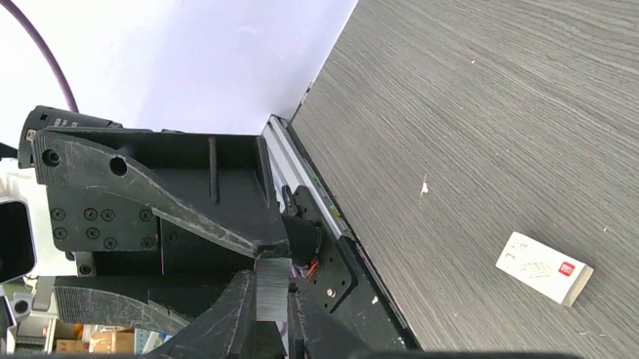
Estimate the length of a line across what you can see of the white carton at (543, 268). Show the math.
Real span ≈ 3.0 cm
Endpoints: (533, 288), (554, 249)
Span in the image = √((554 − 533)² + (288 − 249)²) = 44 px
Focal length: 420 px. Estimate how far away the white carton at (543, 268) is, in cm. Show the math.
Distance = focal length × real span / span in the image = 420 × 3.0 / 44 = 28.6 cm
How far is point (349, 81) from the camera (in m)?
0.574
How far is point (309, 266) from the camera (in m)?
0.541
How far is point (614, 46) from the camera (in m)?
0.294
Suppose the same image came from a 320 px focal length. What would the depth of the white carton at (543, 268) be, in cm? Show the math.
Distance = focal length × real span / span in the image = 320 × 3.0 / 44 = 21.8 cm
